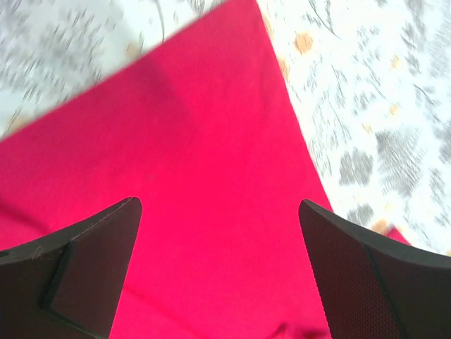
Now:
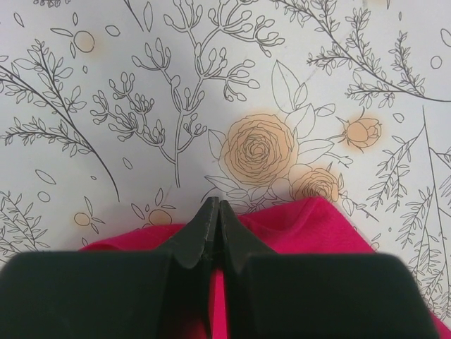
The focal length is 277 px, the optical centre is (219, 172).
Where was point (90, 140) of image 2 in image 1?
out of view
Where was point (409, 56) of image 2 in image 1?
[331, 8]
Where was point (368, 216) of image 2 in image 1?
[298, 99]
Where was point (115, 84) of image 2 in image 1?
out of view
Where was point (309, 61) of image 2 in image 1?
out of view
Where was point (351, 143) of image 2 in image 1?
[298, 48]
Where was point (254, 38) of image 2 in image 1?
out of view
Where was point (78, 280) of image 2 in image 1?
on the gripper
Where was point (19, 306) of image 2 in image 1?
on the gripper
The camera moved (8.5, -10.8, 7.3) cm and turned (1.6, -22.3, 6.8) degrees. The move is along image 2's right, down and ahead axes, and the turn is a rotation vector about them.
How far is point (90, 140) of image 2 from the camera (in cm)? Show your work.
Match in image 1: out of view, so can't triangulate
Estimated depth ≈ 13.7 cm
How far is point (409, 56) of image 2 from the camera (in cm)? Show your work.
Match in image 1: (331, 8)
Lens distortion: small
Without the rotation = (331, 8) rotated by (-1.6, 22.3, -6.8) degrees = (456, -46)
Disparity in y = -46 - 56 = -102 px
Pixels from centre = -46 - 172 = -218 px
Depth = (focal length × move down - pixels from centre × move ahead) / disparity = (277 × (-10.8) - (-218) × 7.3) / (-102) = (-2991.6 - (-1591.4)) / (-102) = -1400.2 / (-102) = 13.7 cm
